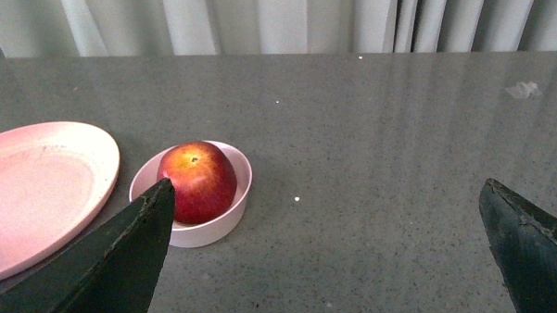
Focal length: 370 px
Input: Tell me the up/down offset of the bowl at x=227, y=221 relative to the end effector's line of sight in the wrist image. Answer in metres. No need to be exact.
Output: 0.20 down
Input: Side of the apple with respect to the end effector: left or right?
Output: left
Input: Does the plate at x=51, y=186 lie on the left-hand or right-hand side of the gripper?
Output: left
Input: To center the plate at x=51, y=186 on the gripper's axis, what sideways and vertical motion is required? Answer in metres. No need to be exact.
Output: 0.29 left, then 0.22 down
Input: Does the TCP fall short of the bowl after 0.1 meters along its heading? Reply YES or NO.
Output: YES
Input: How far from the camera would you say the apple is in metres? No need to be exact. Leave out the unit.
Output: 0.34
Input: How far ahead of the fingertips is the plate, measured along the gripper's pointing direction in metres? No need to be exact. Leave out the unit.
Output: 0.24
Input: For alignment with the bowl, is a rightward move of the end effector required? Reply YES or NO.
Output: NO
